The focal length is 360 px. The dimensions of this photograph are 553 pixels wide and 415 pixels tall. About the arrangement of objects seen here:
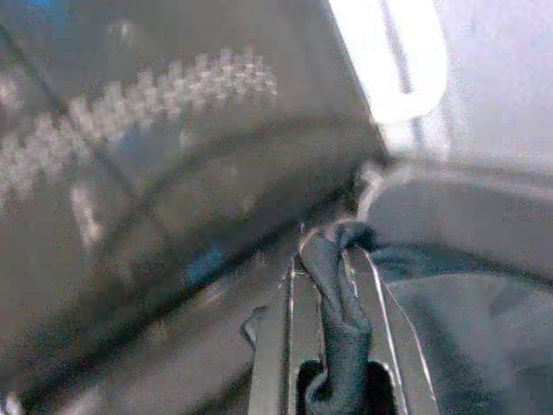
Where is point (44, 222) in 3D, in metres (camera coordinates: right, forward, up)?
(-0.154, 0.237, -0.010)

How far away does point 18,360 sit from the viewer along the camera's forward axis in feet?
0.796

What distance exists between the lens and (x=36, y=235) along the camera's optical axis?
0.774 feet

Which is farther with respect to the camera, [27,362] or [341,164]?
[341,164]

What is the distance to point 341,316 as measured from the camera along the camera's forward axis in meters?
0.073

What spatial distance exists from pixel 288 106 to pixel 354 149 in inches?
2.93

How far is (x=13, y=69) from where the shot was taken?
0.214m

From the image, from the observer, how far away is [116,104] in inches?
9.59

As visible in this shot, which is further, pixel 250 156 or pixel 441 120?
pixel 441 120

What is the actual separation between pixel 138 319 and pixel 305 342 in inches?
9.00

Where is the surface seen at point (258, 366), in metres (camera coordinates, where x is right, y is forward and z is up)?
(-0.003, 0.068, -0.030)

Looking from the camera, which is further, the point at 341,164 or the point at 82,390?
the point at 341,164

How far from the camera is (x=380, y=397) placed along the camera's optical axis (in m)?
0.065

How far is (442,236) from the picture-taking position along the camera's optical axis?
0.998ft

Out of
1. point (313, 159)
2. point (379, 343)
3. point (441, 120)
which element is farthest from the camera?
point (441, 120)

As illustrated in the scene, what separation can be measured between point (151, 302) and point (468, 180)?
0.259 m

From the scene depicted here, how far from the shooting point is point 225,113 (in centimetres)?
27.8

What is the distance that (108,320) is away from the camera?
0.850ft

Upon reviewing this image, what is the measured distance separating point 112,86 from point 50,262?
0.416 feet

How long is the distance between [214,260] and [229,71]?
0.147 m

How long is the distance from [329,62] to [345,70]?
0.055 feet

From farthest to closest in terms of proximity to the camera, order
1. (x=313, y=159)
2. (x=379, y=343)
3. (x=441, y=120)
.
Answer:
(x=441, y=120) → (x=313, y=159) → (x=379, y=343)

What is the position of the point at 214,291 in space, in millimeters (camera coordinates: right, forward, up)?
(-48, 280, -66)
